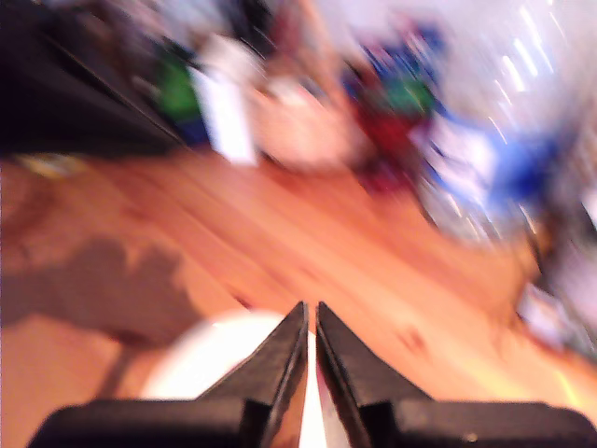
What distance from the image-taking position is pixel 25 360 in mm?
478

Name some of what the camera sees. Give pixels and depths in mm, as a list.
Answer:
- dome [211, 359]: 459 mm

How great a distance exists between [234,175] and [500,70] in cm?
43.0

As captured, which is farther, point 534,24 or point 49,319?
point 49,319

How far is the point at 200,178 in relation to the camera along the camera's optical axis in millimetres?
718

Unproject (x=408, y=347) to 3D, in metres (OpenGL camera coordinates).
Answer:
(0.116, -0.138, -0.473)

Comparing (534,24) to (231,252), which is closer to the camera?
(534,24)

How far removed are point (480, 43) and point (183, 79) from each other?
48.4 cm

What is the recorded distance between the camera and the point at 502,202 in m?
0.512

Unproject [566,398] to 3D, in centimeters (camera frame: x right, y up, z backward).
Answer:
(26.3, -17.5, -42.6)

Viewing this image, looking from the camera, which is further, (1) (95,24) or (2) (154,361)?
(1) (95,24)

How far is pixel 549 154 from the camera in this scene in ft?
1.571

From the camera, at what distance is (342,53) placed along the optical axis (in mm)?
592

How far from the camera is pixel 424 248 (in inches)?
22.80

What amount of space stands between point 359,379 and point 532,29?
462mm

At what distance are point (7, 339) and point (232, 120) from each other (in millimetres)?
432

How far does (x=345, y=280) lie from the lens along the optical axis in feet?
1.790

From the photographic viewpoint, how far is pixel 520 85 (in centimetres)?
44.5
